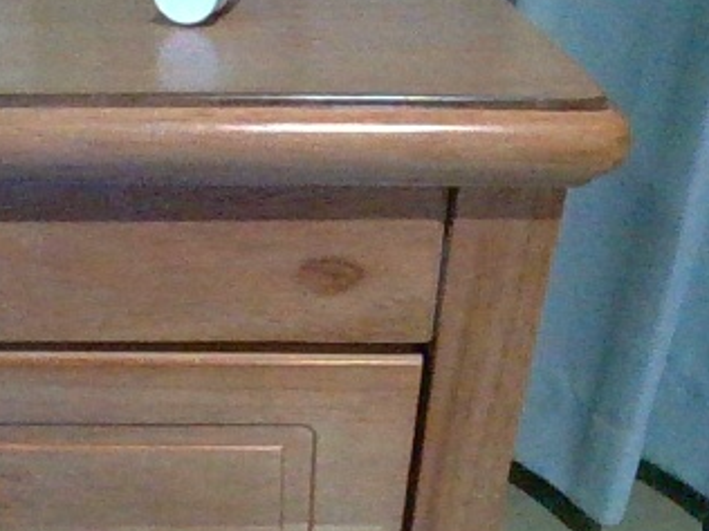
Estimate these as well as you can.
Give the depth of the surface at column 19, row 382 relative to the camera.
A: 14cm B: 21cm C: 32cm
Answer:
C
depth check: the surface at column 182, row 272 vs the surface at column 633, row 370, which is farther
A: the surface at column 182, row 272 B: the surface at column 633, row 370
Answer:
B
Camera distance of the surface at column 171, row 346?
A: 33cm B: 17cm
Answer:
A
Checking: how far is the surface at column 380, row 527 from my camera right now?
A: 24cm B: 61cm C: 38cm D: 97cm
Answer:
C
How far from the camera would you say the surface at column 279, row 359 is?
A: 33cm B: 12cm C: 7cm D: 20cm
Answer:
A
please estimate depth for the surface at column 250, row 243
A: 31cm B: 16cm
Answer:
A
